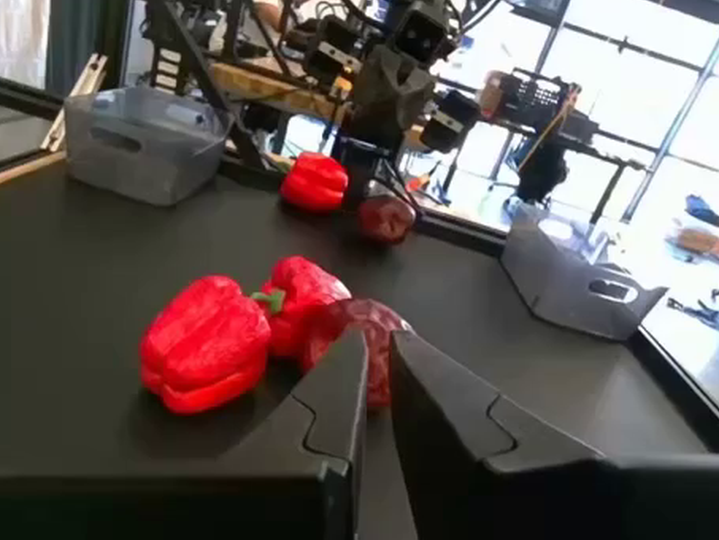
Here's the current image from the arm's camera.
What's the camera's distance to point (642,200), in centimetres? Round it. Around 398 cm
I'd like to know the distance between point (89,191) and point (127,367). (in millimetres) Around 305 mm
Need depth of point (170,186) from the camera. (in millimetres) Around 562 mm
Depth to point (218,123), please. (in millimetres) Around 671 mm
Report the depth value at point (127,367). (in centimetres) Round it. Around 33 cm
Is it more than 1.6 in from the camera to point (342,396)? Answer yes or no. Yes
